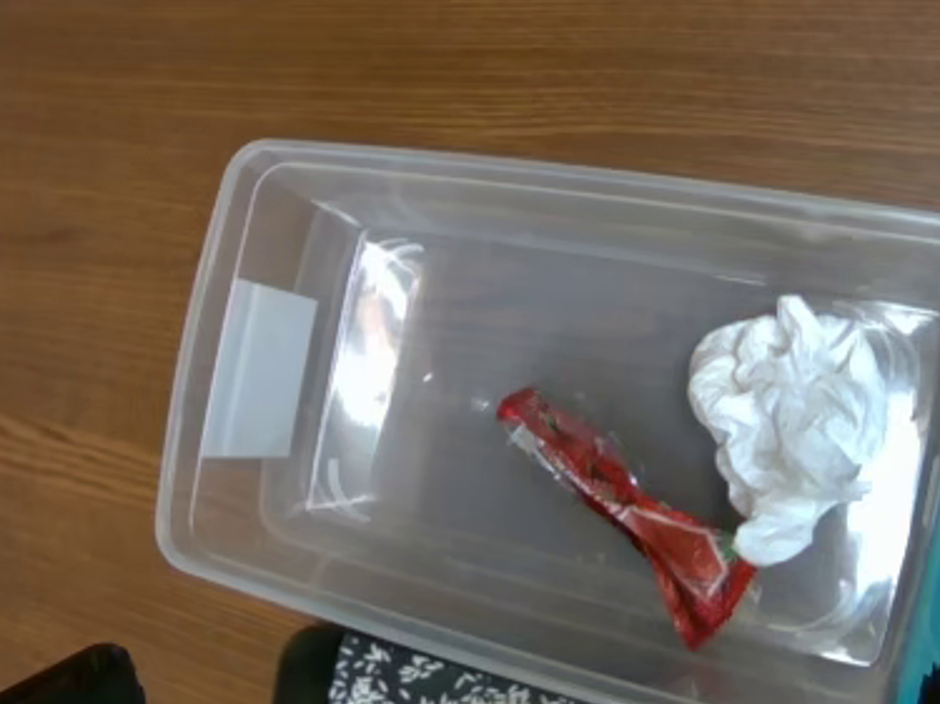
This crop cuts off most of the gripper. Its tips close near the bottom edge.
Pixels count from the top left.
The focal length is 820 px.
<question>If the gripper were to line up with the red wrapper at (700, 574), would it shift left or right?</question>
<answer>right</answer>
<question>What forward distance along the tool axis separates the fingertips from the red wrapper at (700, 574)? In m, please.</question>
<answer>roughly 0.213 meters</answer>
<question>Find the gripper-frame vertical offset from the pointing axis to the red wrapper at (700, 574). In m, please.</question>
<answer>0.150 meters down</answer>
